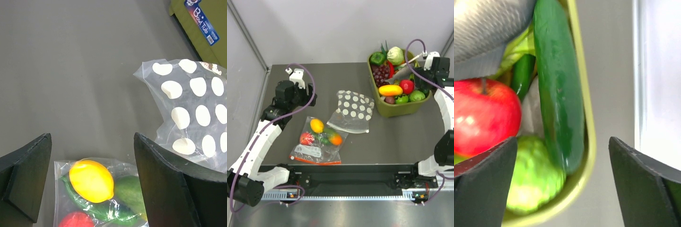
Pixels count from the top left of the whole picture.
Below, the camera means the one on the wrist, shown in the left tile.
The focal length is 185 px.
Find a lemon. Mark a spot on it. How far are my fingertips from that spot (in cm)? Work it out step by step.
Where the fingertips would meet: at (92, 137), depth ≈ 14.9 cm
Lemon: at (91, 180), depth ≈ 31.5 cm
Forward = object depth - fingertip depth = 31.5 - 14.9 = 16.6 cm
Right of the fingertips ≈ -0.1 cm
Down from the fingertips ≈ 9.5 cm
Straight-line distance = √(forward² + right² + down²) = √(16.6² + (-0.1)² + 9.5²) = 19.1 cm
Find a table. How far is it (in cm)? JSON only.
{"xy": [93, 137], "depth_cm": 39.0}
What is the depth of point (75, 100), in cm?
40.5
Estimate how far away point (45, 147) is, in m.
0.13
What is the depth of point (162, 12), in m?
0.48
